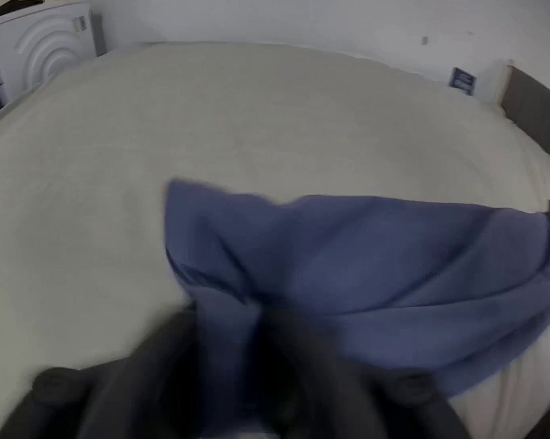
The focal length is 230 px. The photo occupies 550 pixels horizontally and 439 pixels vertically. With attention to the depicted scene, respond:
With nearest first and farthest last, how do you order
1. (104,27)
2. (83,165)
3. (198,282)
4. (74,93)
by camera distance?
(198,282) → (83,165) → (74,93) → (104,27)

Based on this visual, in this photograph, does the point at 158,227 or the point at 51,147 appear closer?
the point at 158,227

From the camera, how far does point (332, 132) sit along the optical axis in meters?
0.238

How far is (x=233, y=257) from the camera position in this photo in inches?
5.11

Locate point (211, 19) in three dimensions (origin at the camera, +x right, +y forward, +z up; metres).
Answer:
(-0.239, 0.708, 0.880)

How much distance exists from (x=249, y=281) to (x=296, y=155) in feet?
0.416

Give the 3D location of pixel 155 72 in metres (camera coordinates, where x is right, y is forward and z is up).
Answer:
(-0.236, 0.354, 0.304)

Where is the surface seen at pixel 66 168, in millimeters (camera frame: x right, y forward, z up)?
(-209, 159, 48)

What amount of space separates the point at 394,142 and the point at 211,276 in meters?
0.252

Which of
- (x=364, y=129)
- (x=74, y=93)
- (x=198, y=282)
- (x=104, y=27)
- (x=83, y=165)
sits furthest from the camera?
(x=104, y=27)

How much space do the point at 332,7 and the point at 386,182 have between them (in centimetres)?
97.2

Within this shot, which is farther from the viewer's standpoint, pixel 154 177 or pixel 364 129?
pixel 364 129

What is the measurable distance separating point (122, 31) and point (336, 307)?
1386 mm

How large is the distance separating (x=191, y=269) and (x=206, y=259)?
0.010 meters

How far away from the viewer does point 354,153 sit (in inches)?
8.56

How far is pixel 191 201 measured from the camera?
0.482 feet

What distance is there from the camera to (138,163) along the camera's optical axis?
0.567ft

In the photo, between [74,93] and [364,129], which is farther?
[74,93]

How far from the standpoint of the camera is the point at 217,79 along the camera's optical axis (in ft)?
1.067

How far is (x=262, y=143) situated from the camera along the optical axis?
0.208 m

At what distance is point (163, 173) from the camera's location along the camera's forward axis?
0.168 meters

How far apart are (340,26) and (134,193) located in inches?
41.87

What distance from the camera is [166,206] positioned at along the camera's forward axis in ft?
0.480
